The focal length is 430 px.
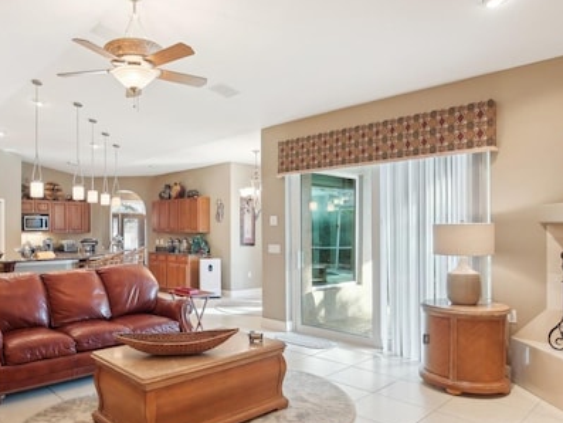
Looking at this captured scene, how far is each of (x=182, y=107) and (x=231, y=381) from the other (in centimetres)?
371

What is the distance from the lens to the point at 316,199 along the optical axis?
19.7ft

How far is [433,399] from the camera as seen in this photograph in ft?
11.9

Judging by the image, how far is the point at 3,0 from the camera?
115 inches

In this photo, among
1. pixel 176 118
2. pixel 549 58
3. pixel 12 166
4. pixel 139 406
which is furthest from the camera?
pixel 12 166

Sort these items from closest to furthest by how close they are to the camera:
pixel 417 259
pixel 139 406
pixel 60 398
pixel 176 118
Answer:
1. pixel 139 406
2. pixel 60 398
3. pixel 417 259
4. pixel 176 118

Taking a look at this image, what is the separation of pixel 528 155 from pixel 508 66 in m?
0.80

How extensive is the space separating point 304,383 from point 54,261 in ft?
12.7

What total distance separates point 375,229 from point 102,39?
349cm

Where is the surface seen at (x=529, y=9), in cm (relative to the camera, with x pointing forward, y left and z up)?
(333, -163, 134)

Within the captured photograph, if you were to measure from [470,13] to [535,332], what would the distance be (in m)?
2.67

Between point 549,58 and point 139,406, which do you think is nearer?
point 139,406

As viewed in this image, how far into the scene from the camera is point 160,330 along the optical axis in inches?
159

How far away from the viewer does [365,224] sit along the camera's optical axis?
552 cm

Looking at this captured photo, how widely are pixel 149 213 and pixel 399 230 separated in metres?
7.81

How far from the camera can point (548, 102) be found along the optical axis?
4100mm

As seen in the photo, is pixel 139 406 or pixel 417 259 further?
pixel 417 259

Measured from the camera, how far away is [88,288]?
13.4 feet

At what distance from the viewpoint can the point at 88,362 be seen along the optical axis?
353 cm

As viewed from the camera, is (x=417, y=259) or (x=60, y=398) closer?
(x=60, y=398)

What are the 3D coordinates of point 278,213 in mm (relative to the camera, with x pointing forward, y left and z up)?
(6093, 72, -41)

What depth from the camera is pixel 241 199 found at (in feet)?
30.5

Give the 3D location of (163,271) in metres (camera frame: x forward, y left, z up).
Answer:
(9.53, 2.71, -1.38)
